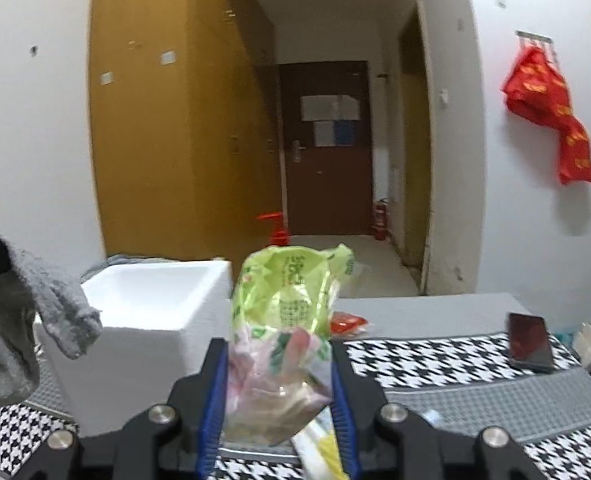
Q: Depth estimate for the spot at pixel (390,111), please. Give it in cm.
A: About 333.9 cm.
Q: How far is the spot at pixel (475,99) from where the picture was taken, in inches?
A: Estimated at 50.3 in.
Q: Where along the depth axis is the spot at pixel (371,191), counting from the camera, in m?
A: Around 3.963 m.
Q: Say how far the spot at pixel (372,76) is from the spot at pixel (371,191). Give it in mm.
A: ~1363 mm
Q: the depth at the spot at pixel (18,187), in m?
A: The depth is 1.062 m.
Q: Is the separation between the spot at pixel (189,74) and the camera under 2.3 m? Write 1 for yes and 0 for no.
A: 1
